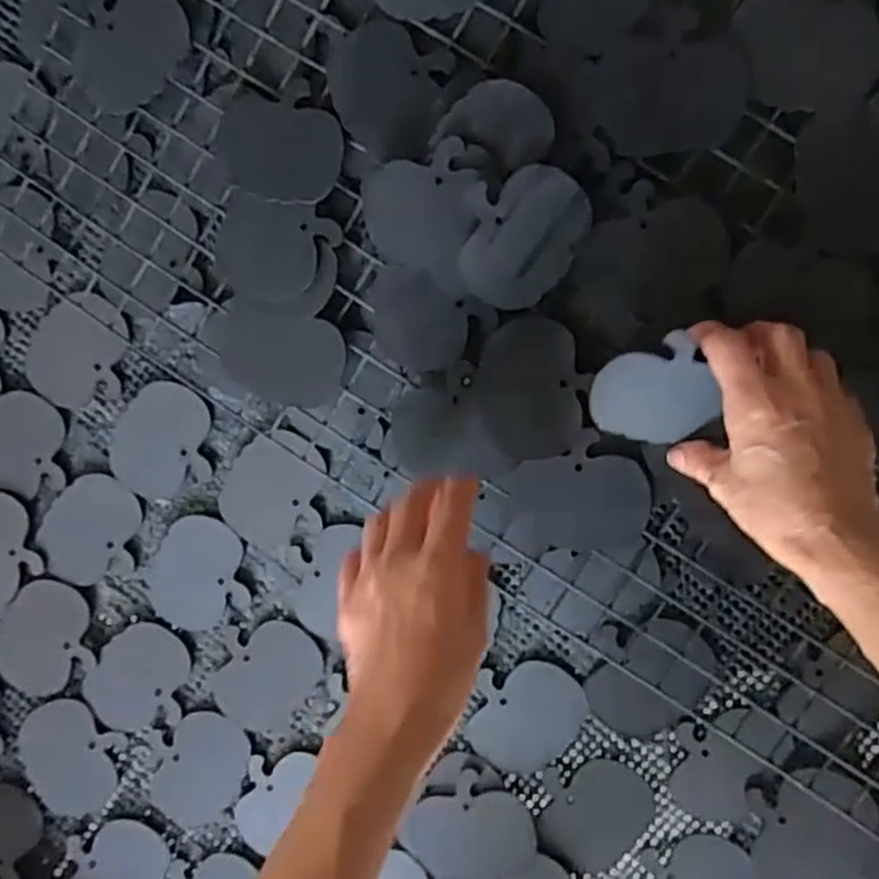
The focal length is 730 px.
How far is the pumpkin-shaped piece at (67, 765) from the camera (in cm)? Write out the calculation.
Edge pixels: (68, 699), (68, 817)
Physical span: about 8.2 cm
Span in pixels = 817 - 699 = 118 px
Depth = focal length * physical span / span in pixels = 730 * 8.2 / 118 = 50.7 cm
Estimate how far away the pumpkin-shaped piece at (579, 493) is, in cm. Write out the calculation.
Edge pixels: (507, 500), (652, 500)
Physical span: about 8.5 cm
Span in pixels = 652 - 507 = 145 px
Depth = focal length * physical span / span in pixels = 730 * 8.5 / 145 = 42.8 cm
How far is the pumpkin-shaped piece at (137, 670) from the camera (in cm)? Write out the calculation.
Edge pixels: (170, 631), (99, 720)
Physical span: about 7.9 cm
Span in pixels = sqrt((170 - 99)^2 + (720 - 631)^2) = 114 px
Depth = focal length * physical span / span in pixels = 730 * 7.9 / 114 = 50.6 cm
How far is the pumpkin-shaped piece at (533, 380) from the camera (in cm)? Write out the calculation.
Edge pixels: (533, 315), (533, 460)
Physical span: about 8.3 cm
Span in pixels = 460 - 315 = 145 px
Depth = focal length * physical span / span in pixels = 730 * 8.3 / 145 = 41.8 cm
